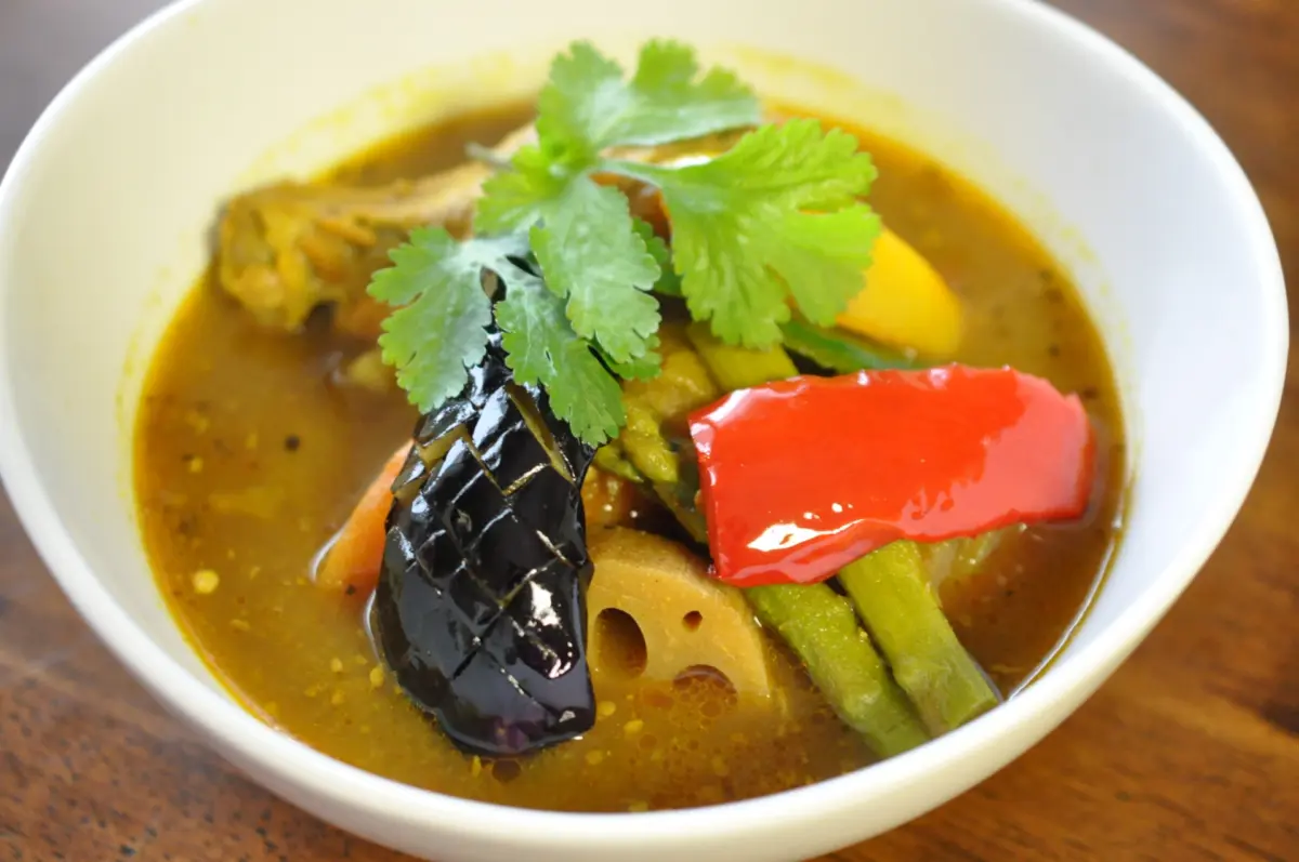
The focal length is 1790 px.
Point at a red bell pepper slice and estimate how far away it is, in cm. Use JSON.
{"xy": [881, 466], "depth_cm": 25.0}
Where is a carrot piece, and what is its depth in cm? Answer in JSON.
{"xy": [363, 535], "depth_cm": 26.9}
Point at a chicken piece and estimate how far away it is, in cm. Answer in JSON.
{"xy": [370, 222], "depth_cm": 30.5}
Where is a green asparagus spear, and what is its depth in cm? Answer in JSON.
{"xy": [817, 602], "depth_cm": 25.4}
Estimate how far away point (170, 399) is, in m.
0.290
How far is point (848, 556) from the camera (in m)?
0.251
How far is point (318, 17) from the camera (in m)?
0.312
